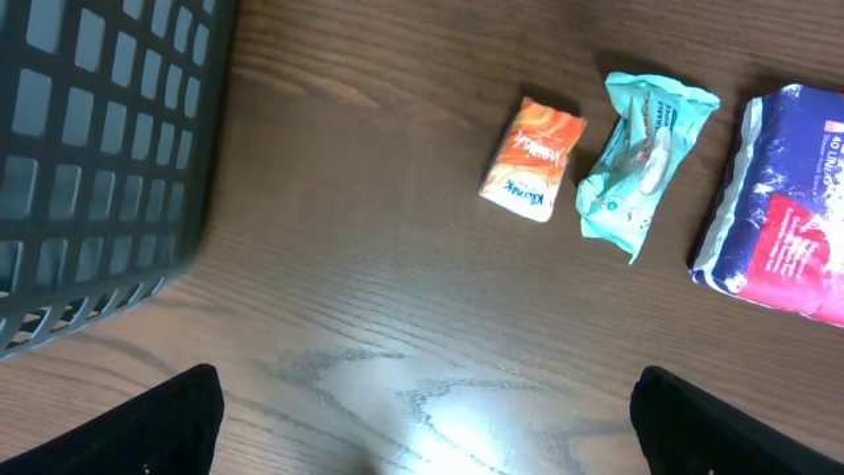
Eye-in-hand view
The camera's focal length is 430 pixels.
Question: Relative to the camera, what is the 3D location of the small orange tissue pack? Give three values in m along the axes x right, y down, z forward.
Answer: (0.073, -0.054, 0.285)

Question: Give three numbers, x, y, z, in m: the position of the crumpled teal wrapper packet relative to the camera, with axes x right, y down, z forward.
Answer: (0.140, -0.051, 0.271)

